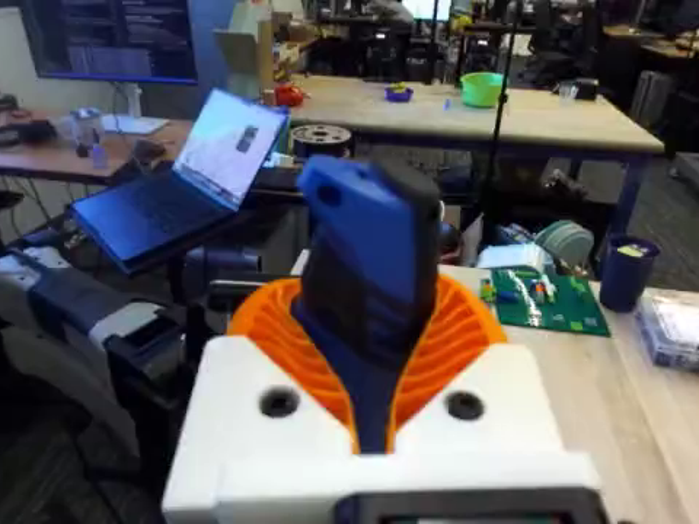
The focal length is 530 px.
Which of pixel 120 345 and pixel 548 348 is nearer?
pixel 120 345

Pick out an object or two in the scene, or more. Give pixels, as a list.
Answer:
- dark blue column [364, 277]

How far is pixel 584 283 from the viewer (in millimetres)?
889

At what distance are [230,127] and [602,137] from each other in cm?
154.3

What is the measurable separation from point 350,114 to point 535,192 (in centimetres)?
85.1

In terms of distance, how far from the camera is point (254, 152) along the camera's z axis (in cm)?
108.5

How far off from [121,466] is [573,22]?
6054 millimetres

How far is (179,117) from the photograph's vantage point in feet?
7.572

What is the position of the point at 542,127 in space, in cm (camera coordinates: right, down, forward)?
(78.5, -54.9, 214.8)

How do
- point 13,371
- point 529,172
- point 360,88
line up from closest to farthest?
point 13,371, point 529,172, point 360,88

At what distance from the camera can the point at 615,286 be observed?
80.9cm

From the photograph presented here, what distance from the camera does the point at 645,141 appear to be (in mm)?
2003

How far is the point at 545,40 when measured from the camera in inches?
229.86

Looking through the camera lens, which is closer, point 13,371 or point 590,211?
point 13,371

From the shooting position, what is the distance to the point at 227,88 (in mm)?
2344

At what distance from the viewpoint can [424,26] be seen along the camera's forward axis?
4497mm

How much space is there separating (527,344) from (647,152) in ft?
5.321

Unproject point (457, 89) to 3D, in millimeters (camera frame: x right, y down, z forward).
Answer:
(557, -886, 2712)
